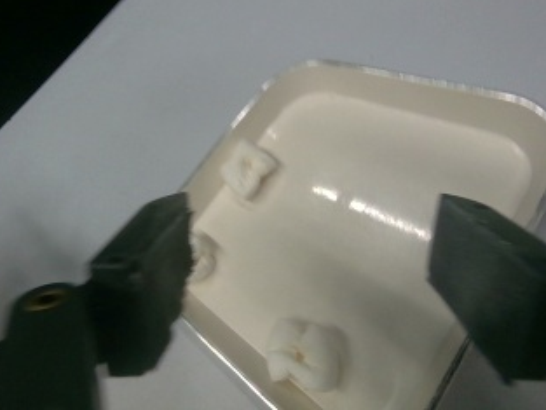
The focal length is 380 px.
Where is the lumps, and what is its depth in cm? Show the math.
Location: (306, 353)
Edges: (267, 355), (337, 355)
Span in pixels = 337 - 267 = 70 px
Actual span: about 2.6 cm
Depth = focal length * actual span / span in pixels = 380 * 2.6 / 70 = 14.1 cm
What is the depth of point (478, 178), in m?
0.16
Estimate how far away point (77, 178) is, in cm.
28.8
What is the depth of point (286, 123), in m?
0.22
